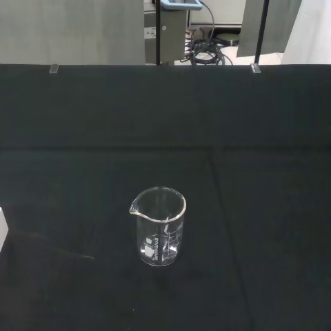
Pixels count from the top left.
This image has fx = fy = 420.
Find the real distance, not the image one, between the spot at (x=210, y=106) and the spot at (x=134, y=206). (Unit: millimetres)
411
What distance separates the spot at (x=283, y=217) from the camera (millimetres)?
680
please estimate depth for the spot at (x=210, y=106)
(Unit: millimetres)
920
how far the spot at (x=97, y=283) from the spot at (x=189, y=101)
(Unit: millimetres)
490
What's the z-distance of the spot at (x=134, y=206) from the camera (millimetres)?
582
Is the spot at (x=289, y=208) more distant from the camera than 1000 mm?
No
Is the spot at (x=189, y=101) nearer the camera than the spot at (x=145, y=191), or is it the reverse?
spot at (x=145, y=191)
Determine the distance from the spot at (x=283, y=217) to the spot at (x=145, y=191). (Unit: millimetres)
239
